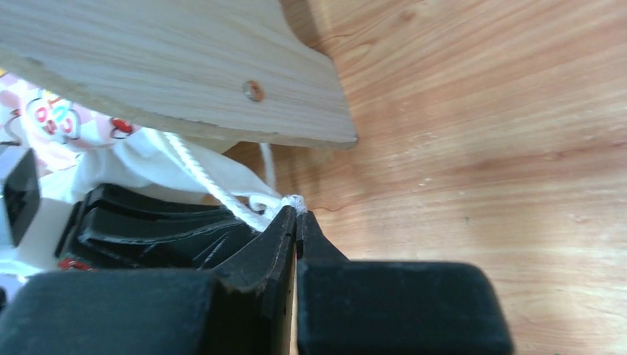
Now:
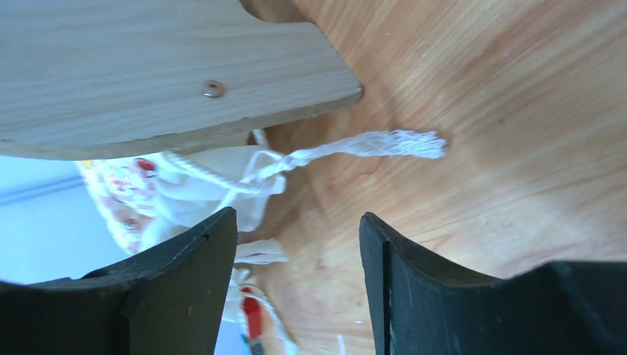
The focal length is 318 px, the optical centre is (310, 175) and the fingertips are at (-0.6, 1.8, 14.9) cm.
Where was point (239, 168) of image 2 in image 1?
[229, 178]
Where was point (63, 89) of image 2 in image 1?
[109, 23]
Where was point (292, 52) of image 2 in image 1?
[315, 82]
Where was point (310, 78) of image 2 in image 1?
[325, 114]
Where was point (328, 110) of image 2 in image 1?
[326, 147]
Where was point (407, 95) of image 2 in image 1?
[398, 164]
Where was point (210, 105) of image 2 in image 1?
[247, 106]
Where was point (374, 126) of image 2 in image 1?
[354, 174]
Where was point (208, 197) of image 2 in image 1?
[168, 183]
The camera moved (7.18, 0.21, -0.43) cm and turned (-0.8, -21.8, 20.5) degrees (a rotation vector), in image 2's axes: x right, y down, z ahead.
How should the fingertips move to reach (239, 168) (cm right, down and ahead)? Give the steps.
Match in image 1: (229, 178)
Lens distortion: small
With the camera's turn undone = (229, 178) rotated by (0.8, 21.8, -20.5) degrees = (355, 180)
Shift in x = 355 - 239 = 116 px
Pixels from centre = 355 - 310 = 45 px
Depth = (focal length * move right - pixels from centre * move ahead) / shift = (318 * 7.18 - 45 * (-0.43)) / 116 = (2283.24 - (-19.35)) / 116 = 2302.59 / 116 = 19.8 cm
Right of the camera = (x - centre x) * depth / focal length = (239 - 310) * 19.8 / 318 = -4.4 cm
Down from the camera = (y - centre y) * depth / focal length = (168 - 175) * 19.8 / 318 = -0.4 cm
Offset = (right, down, depth) - fingertips = (-4.4, -0.4, 19.8) - (-0.6, 1.8, 14.9) = (-3.8, -2.2, 4.9) cm
Would the fingertips close on that exact spot? no
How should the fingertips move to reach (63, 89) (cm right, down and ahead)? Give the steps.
Match in image 1: (109, 23)
Lens distortion: small
With the camera's turn undone = (109, 23) rotated by (0.8, 21.8, -20.5) degrees = (216, 91)
Shift in x = 216 - 63 = 153 px
Pixels from centre = 216 - 310 = -94 px
Depth = (focal length * move right - pixels from centre * move ahead) / shift = (318 * 7.18 - (-94) * (-0.43)) / 153 = (2283.24 - 40.42) / 153 = 2242.82 / 153 = 14.7 cm
Right of the camera ~ -11.6 cm
Down from the camera ~ -4.0 cm
Offset = (right, down, depth) - fingertips = (-11.6, -4.0, 14.7) - (-0.6, 1.8, 14.9) = (-11.0, -5.8, -0.2) cm
Would the fingertips close on that exact spot? no
